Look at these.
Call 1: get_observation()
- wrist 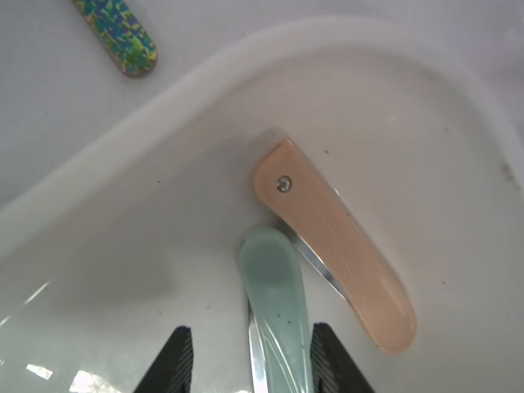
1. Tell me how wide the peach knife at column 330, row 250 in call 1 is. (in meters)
Roughly 0.024 metres.
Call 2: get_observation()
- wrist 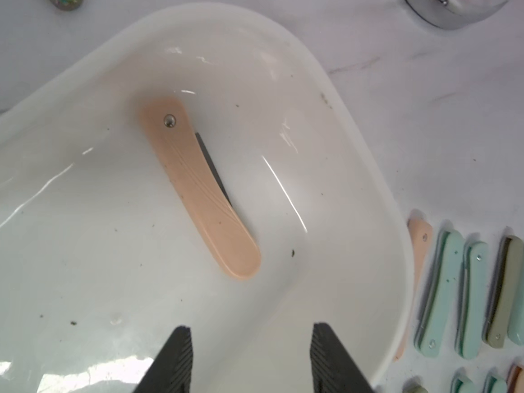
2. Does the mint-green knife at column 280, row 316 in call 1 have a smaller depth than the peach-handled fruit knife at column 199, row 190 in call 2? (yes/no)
Yes.
